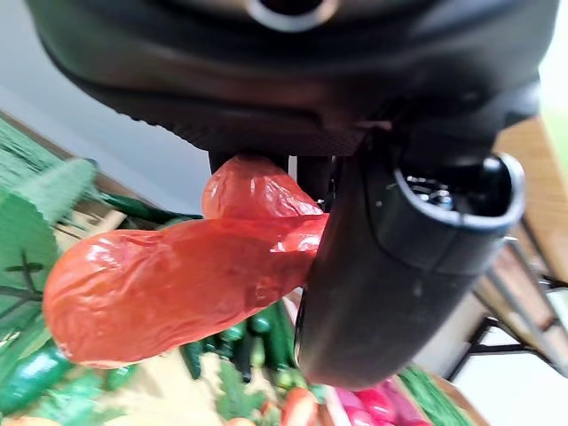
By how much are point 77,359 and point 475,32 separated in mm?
117

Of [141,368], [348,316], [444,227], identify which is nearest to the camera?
[444,227]

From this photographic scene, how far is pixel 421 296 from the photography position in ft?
0.197

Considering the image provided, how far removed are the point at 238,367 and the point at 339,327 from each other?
1.162ft

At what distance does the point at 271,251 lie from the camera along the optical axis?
80mm

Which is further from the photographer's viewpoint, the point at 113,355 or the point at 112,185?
the point at 112,185

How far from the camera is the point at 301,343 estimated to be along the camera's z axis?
8.9 centimetres

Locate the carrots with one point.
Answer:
(178,284)

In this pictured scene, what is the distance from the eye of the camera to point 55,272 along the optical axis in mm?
76

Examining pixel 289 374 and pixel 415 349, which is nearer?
pixel 415 349

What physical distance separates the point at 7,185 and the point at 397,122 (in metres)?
0.477

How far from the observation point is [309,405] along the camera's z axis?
323 millimetres

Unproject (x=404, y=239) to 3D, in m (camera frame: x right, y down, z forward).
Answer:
(0.021, 0.003, 0.053)

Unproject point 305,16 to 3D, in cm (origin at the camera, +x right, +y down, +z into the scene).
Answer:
(0.1, -3.1, 4.0)

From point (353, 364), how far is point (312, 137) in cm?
6.6

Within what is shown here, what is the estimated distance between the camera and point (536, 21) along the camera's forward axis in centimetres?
3.9

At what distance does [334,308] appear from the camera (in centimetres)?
7.2

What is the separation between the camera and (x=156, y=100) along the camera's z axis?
2.12 inches
